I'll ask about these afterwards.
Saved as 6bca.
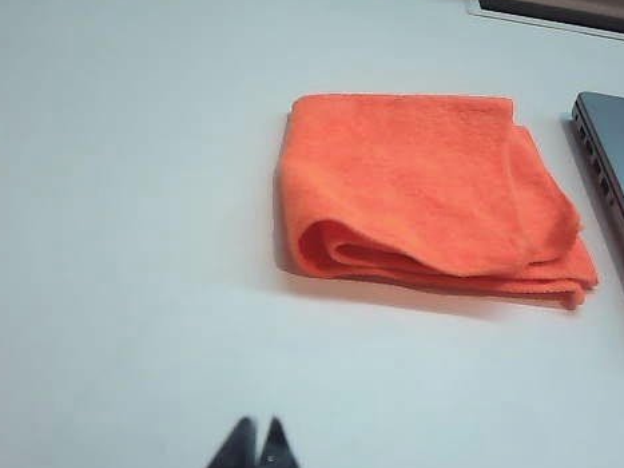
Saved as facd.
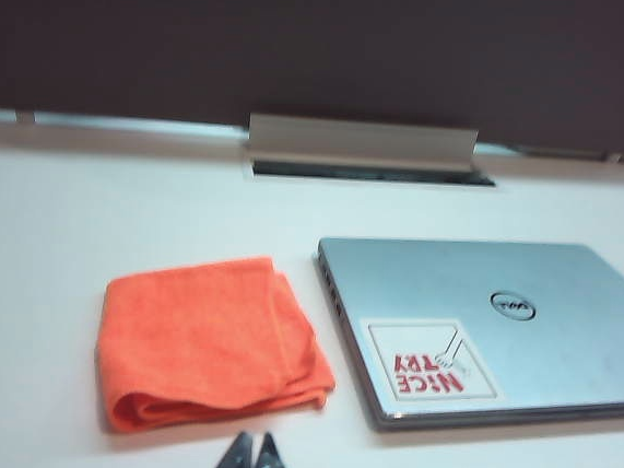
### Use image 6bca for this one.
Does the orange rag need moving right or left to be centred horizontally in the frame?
left

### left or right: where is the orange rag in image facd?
left

